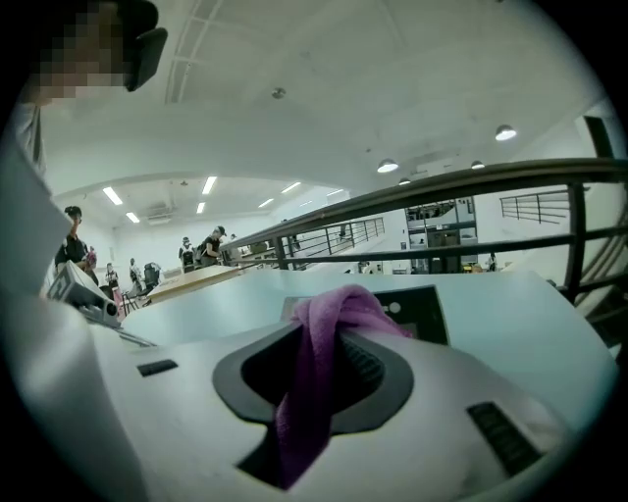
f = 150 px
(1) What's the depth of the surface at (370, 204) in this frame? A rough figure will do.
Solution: Approx. 0.5 meters
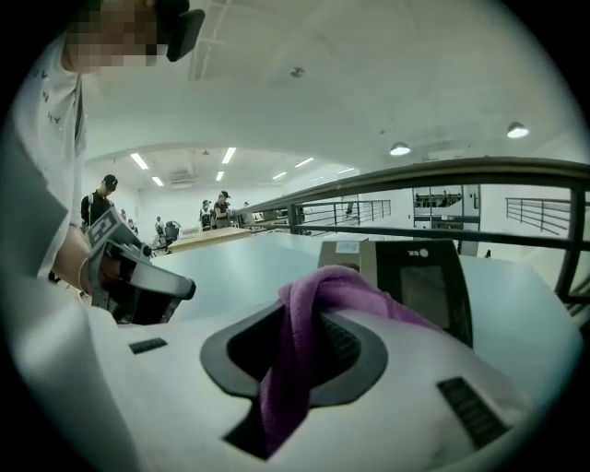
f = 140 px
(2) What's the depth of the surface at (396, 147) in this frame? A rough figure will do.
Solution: Approx. 2.6 meters
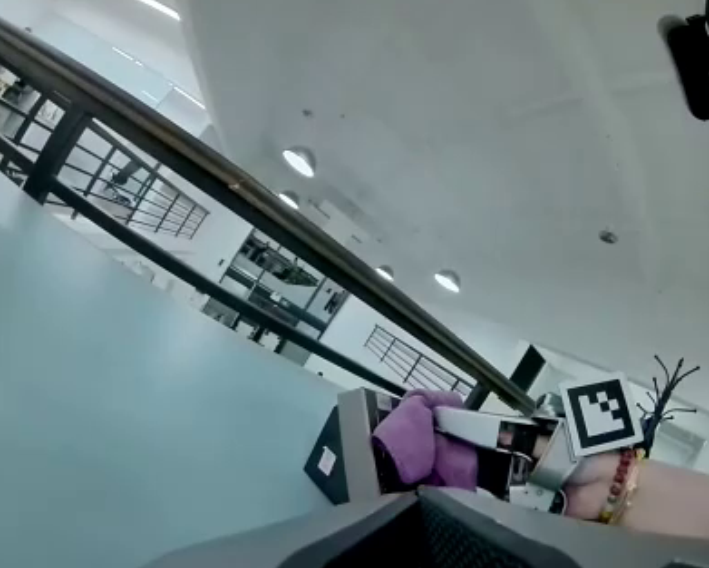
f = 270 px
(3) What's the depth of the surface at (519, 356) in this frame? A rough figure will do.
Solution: Approx. 4.5 meters
